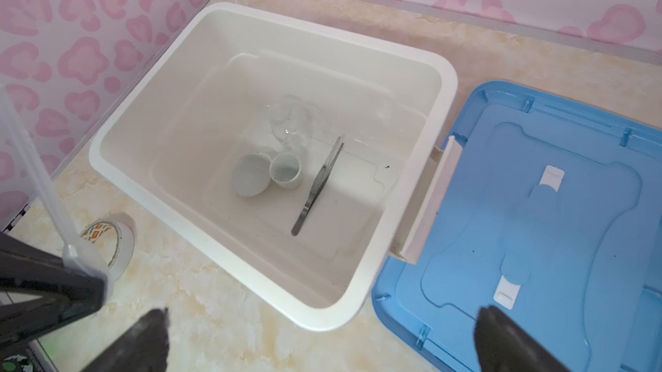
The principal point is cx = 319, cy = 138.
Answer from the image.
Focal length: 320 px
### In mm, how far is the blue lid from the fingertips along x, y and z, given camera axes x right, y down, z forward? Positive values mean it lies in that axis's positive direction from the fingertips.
(289, 48, 237)

